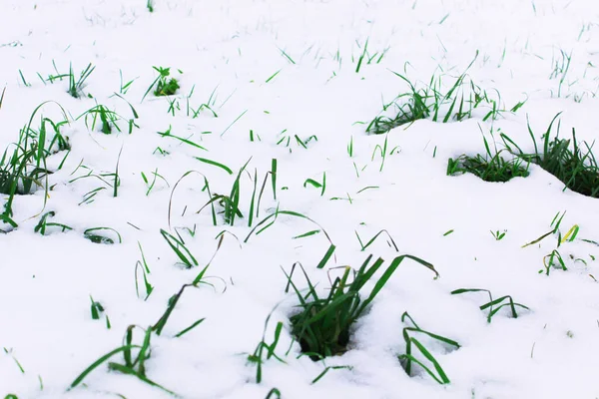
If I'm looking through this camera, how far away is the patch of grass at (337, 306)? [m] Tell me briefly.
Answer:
0.751 metres from the camera.
